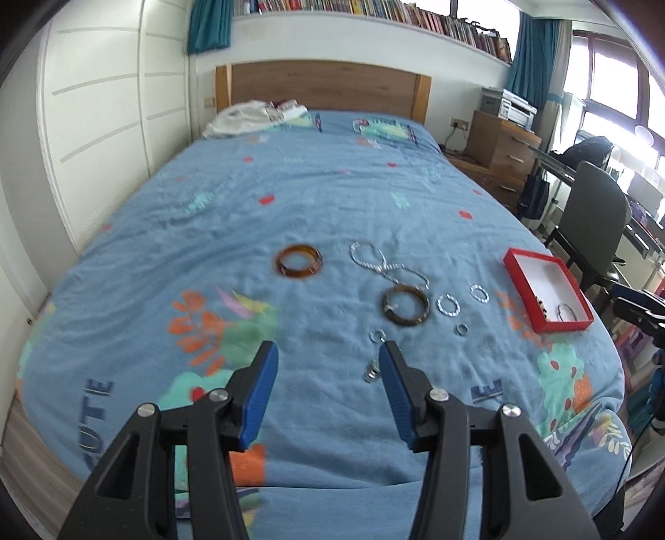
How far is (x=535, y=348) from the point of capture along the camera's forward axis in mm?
326

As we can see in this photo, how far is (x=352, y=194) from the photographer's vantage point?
639 mm

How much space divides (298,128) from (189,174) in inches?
29.65

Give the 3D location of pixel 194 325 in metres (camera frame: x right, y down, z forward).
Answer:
(-0.194, 0.066, 0.326)

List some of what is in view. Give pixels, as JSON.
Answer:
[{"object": "chair", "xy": [594, 216]}, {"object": "amber bangle", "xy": [299, 261]}, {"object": "dark brown bangle", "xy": [406, 306]}, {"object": "red box", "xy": [523, 266]}, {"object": "silver chain", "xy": [382, 264]}]

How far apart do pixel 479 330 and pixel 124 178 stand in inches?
59.63

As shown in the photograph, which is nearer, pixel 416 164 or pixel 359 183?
pixel 359 183

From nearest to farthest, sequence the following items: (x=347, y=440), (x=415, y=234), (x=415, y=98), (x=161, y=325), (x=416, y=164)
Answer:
(x=347, y=440)
(x=161, y=325)
(x=415, y=234)
(x=416, y=164)
(x=415, y=98)

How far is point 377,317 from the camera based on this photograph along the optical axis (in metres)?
0.365

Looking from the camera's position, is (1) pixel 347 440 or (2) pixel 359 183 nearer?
(1) pixel 347 440

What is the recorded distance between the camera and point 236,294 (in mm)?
370

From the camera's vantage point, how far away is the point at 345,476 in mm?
209

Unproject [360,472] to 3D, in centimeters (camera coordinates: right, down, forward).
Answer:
(3.2, 20.2, 21.2)

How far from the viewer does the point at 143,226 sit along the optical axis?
0.509 metres

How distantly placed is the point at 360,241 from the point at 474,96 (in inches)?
80.98

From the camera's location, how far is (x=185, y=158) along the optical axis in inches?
35.45

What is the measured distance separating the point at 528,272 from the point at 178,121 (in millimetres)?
2130

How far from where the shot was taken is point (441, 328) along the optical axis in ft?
1.155
